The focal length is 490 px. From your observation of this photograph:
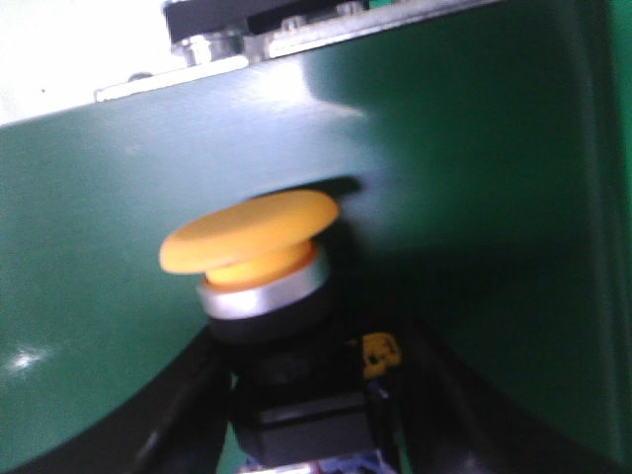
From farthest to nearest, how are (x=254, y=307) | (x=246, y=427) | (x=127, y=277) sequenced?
1. (x=127, y=277)
2. (x=254, y=307)
3. (x=246, y=427)

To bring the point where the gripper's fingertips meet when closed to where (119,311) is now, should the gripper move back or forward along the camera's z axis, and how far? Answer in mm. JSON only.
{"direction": "forward", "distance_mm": 29}

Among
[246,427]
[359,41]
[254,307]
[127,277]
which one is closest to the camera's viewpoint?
[246,427]

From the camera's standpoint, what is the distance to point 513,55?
11.4 centimetres

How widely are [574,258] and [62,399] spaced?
0.512ft

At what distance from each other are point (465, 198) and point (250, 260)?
0.058 metres

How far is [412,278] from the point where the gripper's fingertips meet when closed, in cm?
3.2

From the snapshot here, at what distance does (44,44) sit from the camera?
0.652 ft

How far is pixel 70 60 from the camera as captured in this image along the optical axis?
0.197m

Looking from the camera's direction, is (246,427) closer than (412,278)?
Yes

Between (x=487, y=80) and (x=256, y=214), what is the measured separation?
63 mm

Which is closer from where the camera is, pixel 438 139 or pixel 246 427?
pixel 246 427

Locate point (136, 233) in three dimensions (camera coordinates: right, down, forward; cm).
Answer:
(-5.0, 0.2, 13.9)

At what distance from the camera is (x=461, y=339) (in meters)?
0.132

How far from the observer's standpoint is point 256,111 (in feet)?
0.413

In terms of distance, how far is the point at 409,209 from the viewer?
4.91 inches

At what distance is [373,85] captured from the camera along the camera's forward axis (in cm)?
11.9

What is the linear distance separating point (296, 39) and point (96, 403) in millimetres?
125

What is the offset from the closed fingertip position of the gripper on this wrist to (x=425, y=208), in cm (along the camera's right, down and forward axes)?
(2.6, -3.6, 0.7)

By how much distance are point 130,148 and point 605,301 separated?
0.131m

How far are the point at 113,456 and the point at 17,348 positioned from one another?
0.366 feet

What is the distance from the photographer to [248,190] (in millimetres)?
131

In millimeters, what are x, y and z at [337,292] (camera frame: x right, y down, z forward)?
(5, 15, 108)

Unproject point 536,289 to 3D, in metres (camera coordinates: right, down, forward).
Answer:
(0.058, 0.017, 0.127)

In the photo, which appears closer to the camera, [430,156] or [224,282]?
[224,282]

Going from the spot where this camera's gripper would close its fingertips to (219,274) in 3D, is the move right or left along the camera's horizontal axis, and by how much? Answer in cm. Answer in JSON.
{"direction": "left", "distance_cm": 2.2}

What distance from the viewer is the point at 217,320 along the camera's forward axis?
0.332ft
